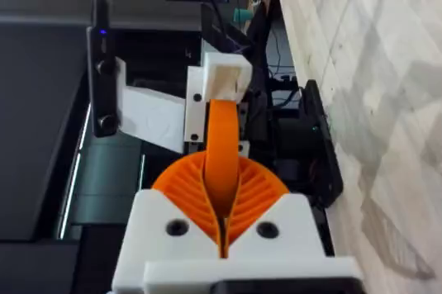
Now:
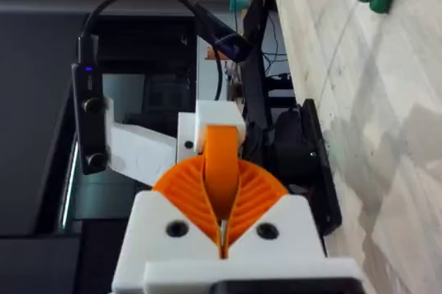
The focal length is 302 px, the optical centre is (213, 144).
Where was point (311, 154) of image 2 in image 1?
[314, 128]
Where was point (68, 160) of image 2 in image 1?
[69, 166]
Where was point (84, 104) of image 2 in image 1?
[98, 66]
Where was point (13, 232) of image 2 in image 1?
[12, 236]
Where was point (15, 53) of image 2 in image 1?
[22, 60]
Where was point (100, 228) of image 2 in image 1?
[99, 232]
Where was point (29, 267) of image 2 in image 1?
[26, 272]
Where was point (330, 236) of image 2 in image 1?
[332, 206]
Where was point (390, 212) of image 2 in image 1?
[390, 165]
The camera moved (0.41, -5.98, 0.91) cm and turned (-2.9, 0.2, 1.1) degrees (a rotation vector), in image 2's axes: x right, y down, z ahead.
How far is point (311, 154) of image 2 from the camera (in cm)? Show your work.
In image 1: (314, 128)
Lens distortion: small
Corrected for the turn = (314, 128) rotated by (2.9, -0.2, -1.1) degrees = (313, 111)
Parallax in y = 111 − 154 = -43 px
Pixels from centre = 111 − 144 = -33 px
Depth = (focal length × move down − pixels from centre × move ahead) ÷ parallax = (302 × (-5.98) − (-33) × 0.91) ÷ (-43) = (-1805.96 − (-30.03)) ÷ (-43) = -1775.93 ÷ (-43) = 41.3 cm
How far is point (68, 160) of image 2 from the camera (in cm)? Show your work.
In image 1: (69, 166)
Lens distortion: small
Corrected for the turn = (69, 166) rotated by (2.9, -0.2, -1.1) degrees = (68, 153)
Parallax in y = 153 − 160 = -7 px, too small to triangulate
Depth ≈ 284.2 cm
